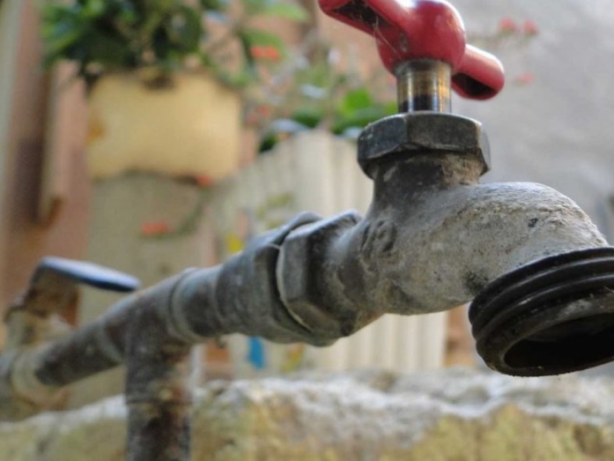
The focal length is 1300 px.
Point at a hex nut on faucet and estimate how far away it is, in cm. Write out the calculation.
Position in the image: (308, 284)
Edge pixels: (310, 224), (321, 337)
Size in the image = √((321 - 310)² + (337 - 224)²) = 114 px
True size ≈ 2.0 cm
Distance = focal length · true size / size in the image = 1300 · 2.0 / 114 = 22.8 cm
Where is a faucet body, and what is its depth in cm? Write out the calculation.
Position in the image: (424, 238)
Edge pixels: (278, 283), (572, 201)
Size in the image = √((572 - 278)² + (283 - 201)²) = 305 px
True size ≈ 4.9 cm
Distance = focal length · true size / size in the image = 1300 · 4.9 / 305 = 20.9 cm
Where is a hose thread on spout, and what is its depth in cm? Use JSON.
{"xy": [571, 312], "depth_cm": 17.7}
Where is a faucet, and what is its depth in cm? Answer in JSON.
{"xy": [462, 216], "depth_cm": 20.1}
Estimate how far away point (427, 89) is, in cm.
22.2
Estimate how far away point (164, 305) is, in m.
0.265
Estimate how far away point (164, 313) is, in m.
0.265
